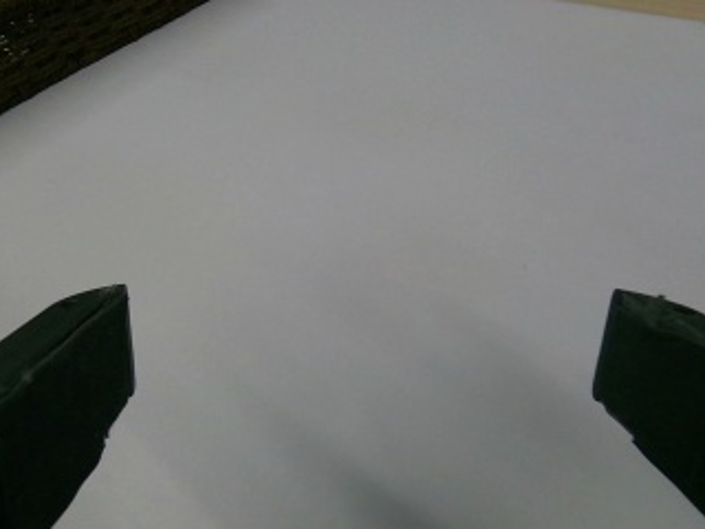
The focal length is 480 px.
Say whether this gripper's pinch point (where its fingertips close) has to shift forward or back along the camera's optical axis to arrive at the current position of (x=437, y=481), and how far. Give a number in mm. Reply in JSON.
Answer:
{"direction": "forward", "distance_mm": 46}

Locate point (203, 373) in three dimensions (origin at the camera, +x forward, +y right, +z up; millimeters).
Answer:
(184, -59, -43)

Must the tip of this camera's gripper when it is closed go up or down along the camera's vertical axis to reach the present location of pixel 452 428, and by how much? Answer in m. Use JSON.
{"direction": "down", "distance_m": 0.051}

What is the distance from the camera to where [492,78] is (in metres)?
0.303

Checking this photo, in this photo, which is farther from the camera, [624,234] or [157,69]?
[157,69]

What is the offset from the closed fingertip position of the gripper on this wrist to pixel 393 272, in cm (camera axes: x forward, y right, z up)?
(9.7, 1.7, 0.3)

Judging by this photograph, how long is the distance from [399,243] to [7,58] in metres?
0.309

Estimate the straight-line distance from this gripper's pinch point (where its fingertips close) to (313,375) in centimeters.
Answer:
7.9

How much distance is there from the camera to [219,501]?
0.157 meters

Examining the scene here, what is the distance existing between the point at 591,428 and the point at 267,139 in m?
0.216

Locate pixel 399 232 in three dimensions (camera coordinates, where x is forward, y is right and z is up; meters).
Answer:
(0.224, 0.021, 0.015)

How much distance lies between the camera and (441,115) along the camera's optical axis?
0.279 m

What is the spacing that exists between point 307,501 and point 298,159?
0.176 metres

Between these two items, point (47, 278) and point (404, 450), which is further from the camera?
point (47, 278)

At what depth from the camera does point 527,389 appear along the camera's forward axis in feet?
0.581

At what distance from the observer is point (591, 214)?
0.744ft

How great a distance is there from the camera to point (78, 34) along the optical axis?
34.5 cm

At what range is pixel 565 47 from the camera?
321mm

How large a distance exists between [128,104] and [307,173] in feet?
0.515

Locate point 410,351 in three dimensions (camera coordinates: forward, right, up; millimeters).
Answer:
(188, 22, -34)

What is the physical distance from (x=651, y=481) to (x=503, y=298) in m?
0.077

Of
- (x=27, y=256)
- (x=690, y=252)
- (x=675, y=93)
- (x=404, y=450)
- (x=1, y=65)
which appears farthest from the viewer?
(x=1, y=65)

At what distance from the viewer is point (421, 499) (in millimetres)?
156

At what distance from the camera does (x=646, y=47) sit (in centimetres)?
31.1

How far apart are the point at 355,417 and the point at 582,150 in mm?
182

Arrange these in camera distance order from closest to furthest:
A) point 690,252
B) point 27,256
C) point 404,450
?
point 404,450, point 690,252, point 27,256

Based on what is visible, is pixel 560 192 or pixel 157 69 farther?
pixel 157 69
